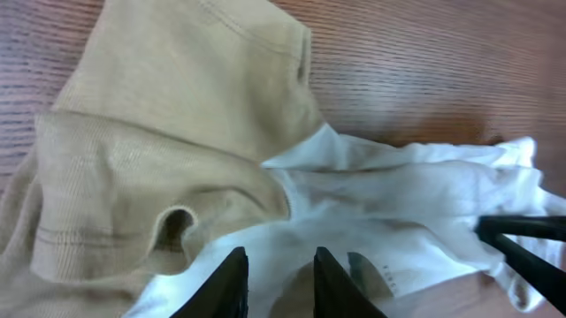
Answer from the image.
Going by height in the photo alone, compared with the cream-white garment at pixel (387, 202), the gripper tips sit lower.
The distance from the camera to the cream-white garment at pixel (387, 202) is 165 mm.
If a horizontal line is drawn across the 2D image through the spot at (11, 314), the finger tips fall above it.
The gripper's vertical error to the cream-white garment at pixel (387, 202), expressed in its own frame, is 23 mm down.
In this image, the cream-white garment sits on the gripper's right.
